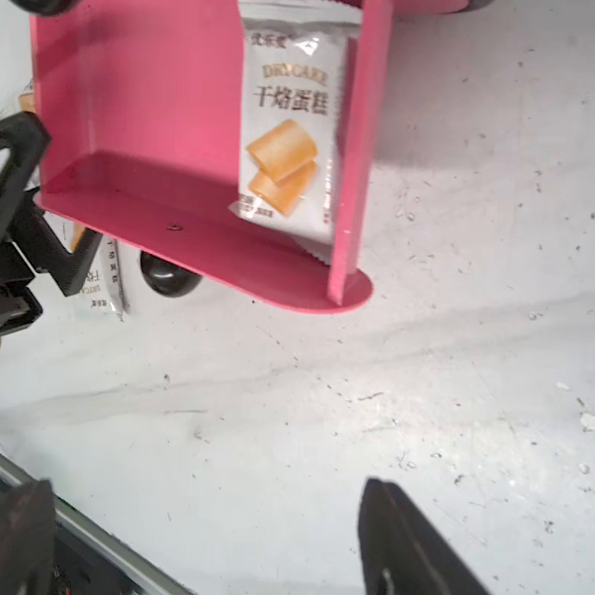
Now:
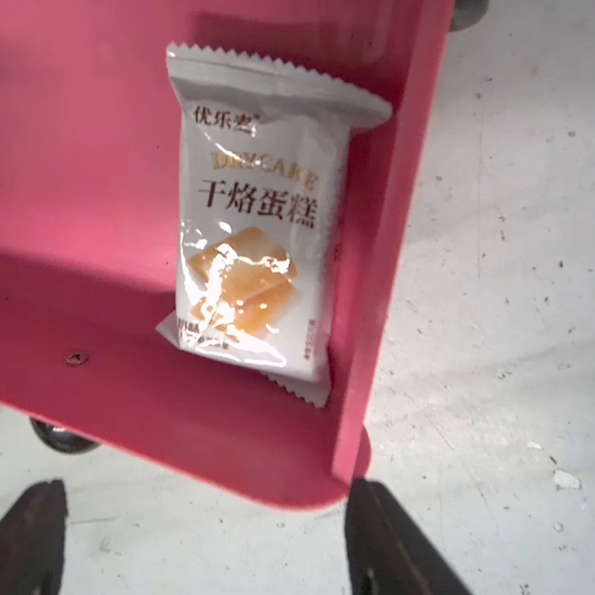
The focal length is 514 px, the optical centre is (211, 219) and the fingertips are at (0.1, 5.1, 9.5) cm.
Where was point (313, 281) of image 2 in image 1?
[328, 158]
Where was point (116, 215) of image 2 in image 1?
[208, 130]
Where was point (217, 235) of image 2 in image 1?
[265, 128]
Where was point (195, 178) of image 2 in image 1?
[252, 86]
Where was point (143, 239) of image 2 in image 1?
[224, 145]
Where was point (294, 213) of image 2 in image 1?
[315, 106]
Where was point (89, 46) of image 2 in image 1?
[197, 7]
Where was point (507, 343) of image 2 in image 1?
[539, 287]
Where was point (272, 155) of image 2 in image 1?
[300, 63]
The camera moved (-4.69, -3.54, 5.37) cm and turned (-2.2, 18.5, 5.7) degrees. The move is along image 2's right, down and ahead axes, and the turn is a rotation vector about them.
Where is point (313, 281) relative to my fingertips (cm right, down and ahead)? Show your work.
Match in image 1: (328, 158)
Lens distortion: small
Corrected for the turn = (328, 158) rotated by (2.2, -18.5, -5.7) degrees = (153, 136)
Parallax in x = 153 - 313 = -160 px
Pixels from centre = 153 - 211 = -58 px
Depth = (focal length * move right - pixels from centre * move ahead) / parallax = (514 * (-4.69) - (-58) * 5.37) / (-160) = (-2410.66 - (-311.46)) / (-160) = -2099.2 / (-160) = 13.1 cm
Right of the camera = (x - centre x) * depth / focal length = (313 - 211) * 13.1 / 514 = 2.6 cm
Down from the camera = (y - centre y) * depth / focal length = (281 - 219) * 13.1 / 514 = 1.6 cm
Offset = (right, down, depth) - fingertips = (2.6, 1.6, 13.1) - (0.1, 5.1, 9.5) = (2.5, -3.5, 3.6) cm
Between the fingers? no
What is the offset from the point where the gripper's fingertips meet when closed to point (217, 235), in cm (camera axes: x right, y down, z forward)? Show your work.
Match in image 1: (265, 128)
Lens distortion: small
Corrected for the turn = (265, 128) rotated by (2.2, -18.5, -5.7) degrees = (86, 109)
Parallax in x = 86 - 217 = -131 px
Pixels from centre = 86 - 211 = -125 px
Depth = (focal length * move right - pixels from centre * move ahead) / parallax = (514 * (-4.69) - (-125) * 5.37) / (-131) = (-2410.66 - (-671.25)) / (-131) = -1739.41 / (-131) = 13.3 cm
Right of the camera = (x - centre x) * depth / focal length = (217 - 211) * 13.3 / 514 = 0.2 cm
Down from the camera = (y - centre y) * depth / focal length = (235 - 219) * 13.3 / 514 = 0.4 cm
Offset = (right, down, depth) - fingertips = (0.2, 0.4, 13.3) - (0.1, 5.1, 9.5) = (0.1, -4.7, 3.8) cm
Between the fingers? no
